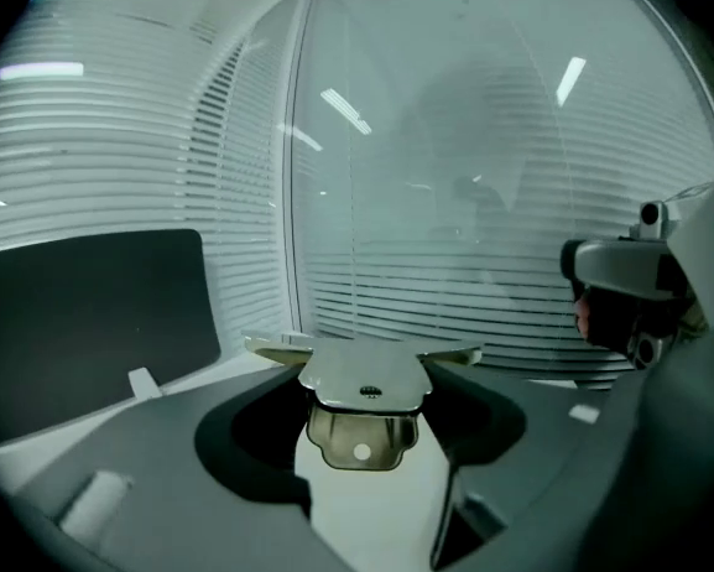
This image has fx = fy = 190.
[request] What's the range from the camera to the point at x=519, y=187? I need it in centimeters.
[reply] 22.2 cm.
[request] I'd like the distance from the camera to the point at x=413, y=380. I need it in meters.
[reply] 0.069 m.
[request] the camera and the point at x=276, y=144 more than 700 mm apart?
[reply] No.
